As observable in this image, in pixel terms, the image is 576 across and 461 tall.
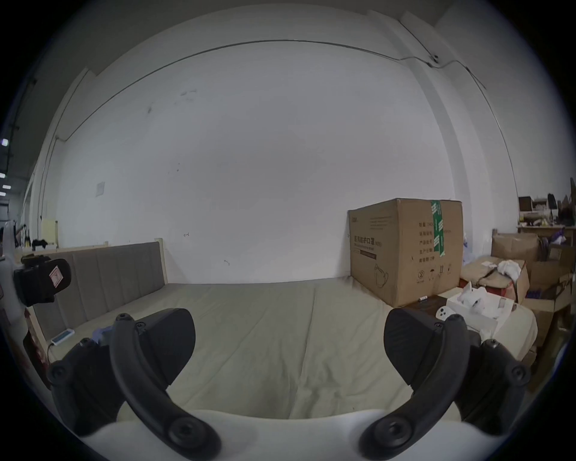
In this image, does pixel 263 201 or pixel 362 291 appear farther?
pixel 263 201

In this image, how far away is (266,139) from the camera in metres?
1.208

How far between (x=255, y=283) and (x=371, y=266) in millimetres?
814

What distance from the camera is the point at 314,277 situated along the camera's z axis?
1234mm

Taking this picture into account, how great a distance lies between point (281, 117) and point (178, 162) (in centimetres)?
95.0

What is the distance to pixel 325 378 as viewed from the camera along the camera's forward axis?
0.317 metres

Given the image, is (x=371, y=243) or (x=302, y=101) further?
(x=302, y=101)

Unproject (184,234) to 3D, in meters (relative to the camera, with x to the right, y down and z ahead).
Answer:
(-0.819, 0.028, 1.192)

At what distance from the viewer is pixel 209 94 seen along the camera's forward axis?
46.47 inches

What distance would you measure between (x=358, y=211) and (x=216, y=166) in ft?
3.608

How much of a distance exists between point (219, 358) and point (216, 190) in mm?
1113

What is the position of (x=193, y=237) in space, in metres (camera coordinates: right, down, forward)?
(-0.739, 0.053, 1.196)

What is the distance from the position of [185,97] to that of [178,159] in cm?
74.8

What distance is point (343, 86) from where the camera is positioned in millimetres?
1221

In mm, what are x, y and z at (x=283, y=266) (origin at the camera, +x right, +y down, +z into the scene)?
(-31, 264, 1224)

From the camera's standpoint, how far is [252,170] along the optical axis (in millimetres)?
1208

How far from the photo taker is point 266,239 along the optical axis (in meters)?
1.219

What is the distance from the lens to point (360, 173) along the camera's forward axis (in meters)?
1.236

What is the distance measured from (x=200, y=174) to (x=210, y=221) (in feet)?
1.287

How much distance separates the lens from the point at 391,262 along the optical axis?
69.2cm

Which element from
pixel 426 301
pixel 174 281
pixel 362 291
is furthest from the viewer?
pixel 174 281

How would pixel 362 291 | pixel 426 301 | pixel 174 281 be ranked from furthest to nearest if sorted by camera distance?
pixel 174 281 → pixel 362 291 → pixel 426 301

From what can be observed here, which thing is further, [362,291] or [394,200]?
[362,291]
